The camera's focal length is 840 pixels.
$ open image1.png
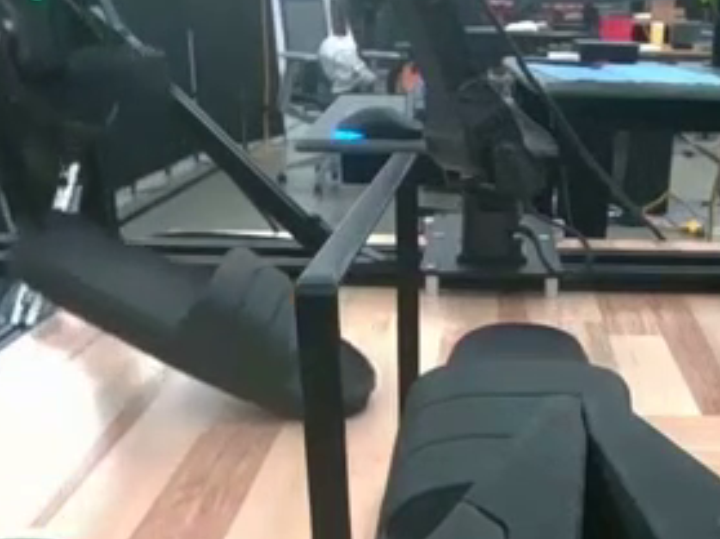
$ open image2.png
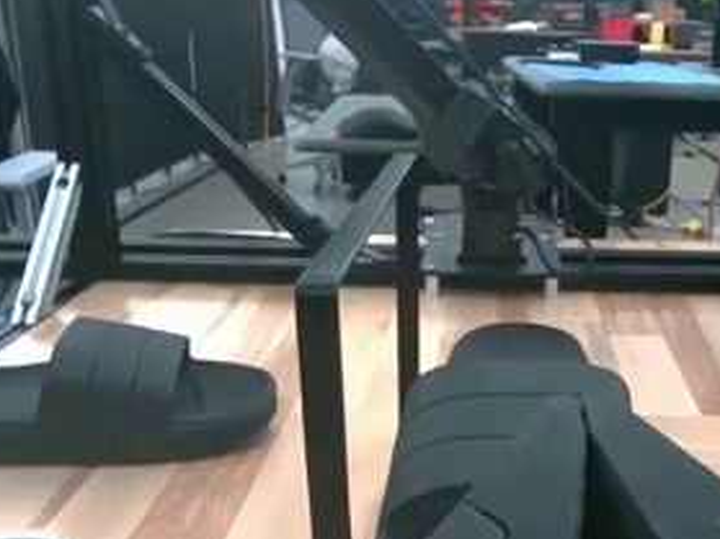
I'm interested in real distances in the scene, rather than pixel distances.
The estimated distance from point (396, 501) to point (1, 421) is twenty-nine centimetres.
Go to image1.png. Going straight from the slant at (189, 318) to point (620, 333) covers thirty-three centimetres.
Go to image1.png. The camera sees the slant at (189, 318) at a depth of fifty-two centimetres.
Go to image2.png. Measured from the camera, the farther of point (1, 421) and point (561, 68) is point (561, 68).
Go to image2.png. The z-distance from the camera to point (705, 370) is fifty-seven centimetres.
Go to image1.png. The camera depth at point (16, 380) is sixty-one centimetres.
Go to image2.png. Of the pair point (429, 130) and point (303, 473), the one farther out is point (429, 130).
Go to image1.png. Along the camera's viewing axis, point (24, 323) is seventy centimetres out.
